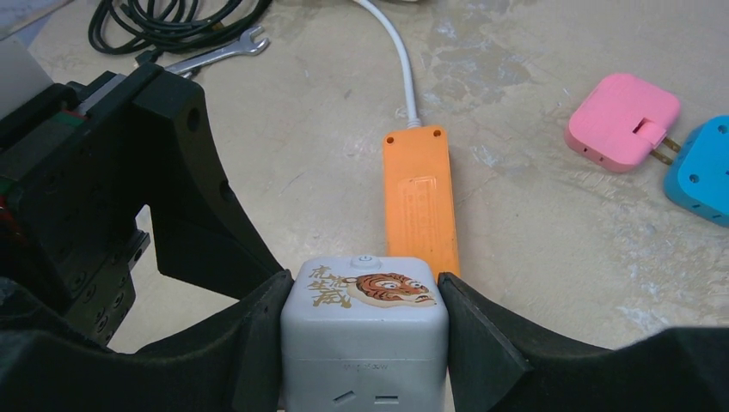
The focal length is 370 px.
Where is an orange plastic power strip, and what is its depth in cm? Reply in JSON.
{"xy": [419, 189], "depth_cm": 27.2}
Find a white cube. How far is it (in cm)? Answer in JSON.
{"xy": [365, 313], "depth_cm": 12.0}
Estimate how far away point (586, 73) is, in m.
0.298
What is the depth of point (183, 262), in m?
0.161
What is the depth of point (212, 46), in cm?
41.0
